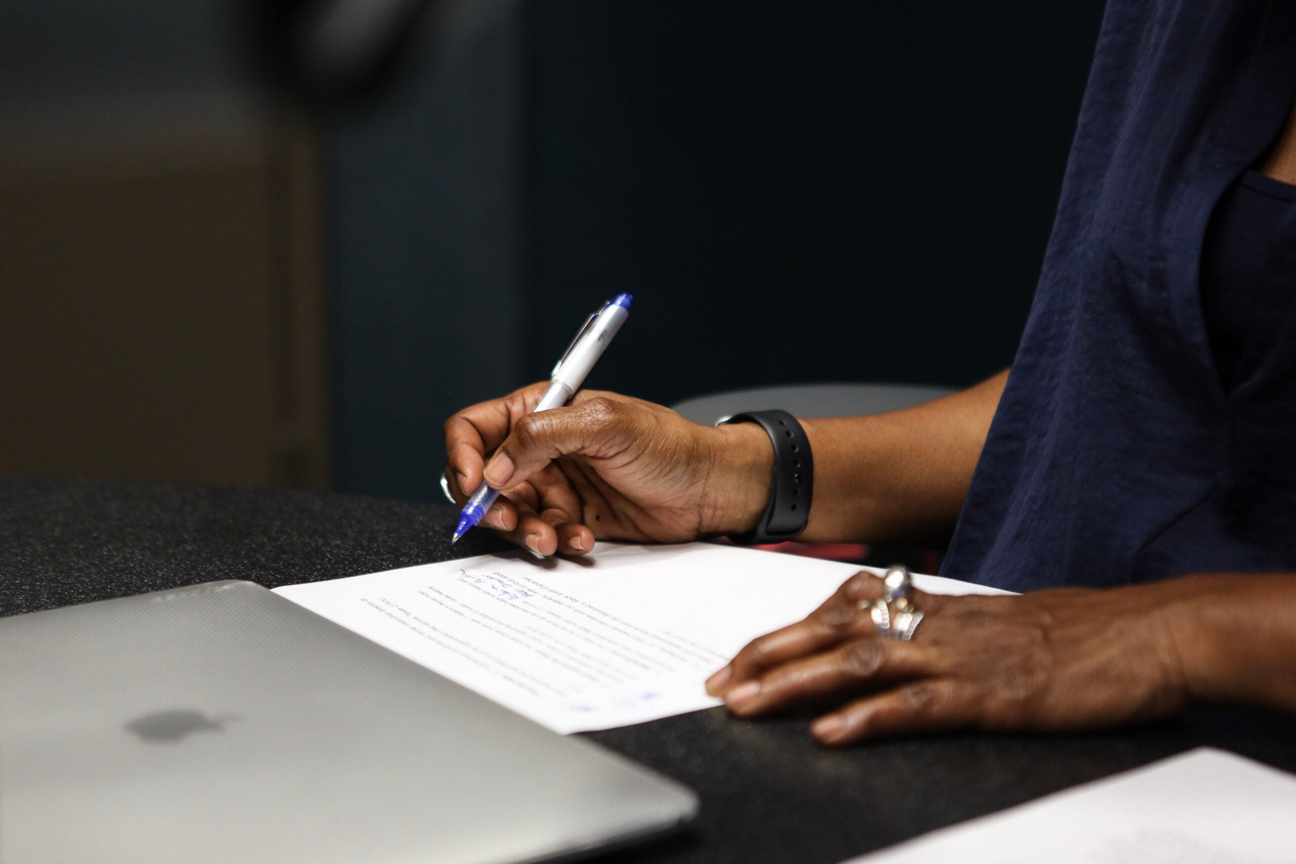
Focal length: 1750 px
the spot at x=1110, y=380 or the spot at x=875, y=716 nearer to camera The spot at x=875, y=716, I think.
Depth of the white paper document seen at x=587, y=621 from the viewer, in inches? The white paper document seen at x=587, y=621 sits about 31.1 in away.
From the camera, how far is the spot at x=1177, y=597, in inches? I'd estimate 27.5 in.
How far is the spot at x=1254, y=453 from where the picture was taken, in inches? 33.7 in.
What's the straight distance from the white paper document seen at x=587, y=621 over to the spot at x=1110, y=380, in inches? 12.9 in
